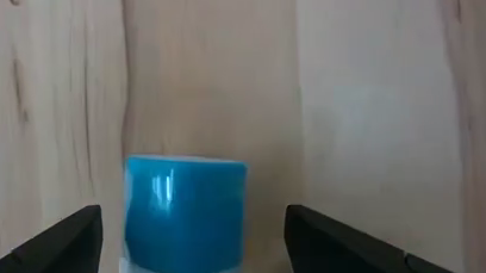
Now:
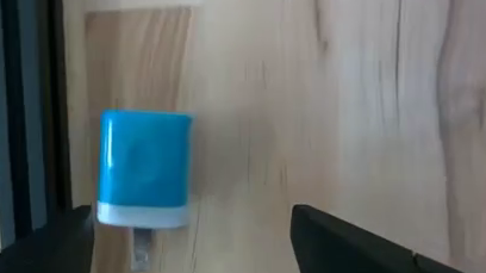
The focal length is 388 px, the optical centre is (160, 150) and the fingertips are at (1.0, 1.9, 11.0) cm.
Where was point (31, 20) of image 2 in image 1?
out of view
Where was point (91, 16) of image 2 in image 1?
out of view
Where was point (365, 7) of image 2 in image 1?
[56, 76]
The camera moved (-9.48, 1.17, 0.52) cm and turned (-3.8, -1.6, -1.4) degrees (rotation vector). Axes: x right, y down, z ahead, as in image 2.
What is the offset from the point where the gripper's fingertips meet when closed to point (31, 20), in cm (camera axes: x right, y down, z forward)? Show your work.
Same point in image 1: out of view, so can't triangulate
Estimated depth ≈ 12.8 cm
Right of the camera = (x − centre x) × depth ÷ focal length = (31 − 160) × 12.8 ÷ 388 = -4.3 cm
Down from the camera = (y − centre y) × depth ÷ focal length = (20 − 150) × 12.8 ÷ 388 = -4.3 cm
Offset = (right, down, depth) − fingertips = (-4.3, -4.3, 12.8) − (1.0, 1.9, 11.0) = (-5.3, -6.2, 1.8) cm
Between the fingers? no
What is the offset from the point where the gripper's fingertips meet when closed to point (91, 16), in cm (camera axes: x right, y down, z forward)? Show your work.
Same point in image 1: out of view, so can't triangulate
Estimated depth ≈ 14.0 cm
Right of the camera = (x − centre x) × depth ÷ focal length = (91 − 160) × 14.0 ÷ 388 = -2.5 cm
Down from the camera = (y − centre y) × depth ÷ focal length = (16 − 150) × 14.0 ÷ 388 = -4.8 cm
Offset = (right, down, depth) − fingertips = (-2.5, -4.8, 14.0) − (1.0, 1.9, 11.0) = (-3.5, -6.7, 3.0) cm
Between the fingers? no
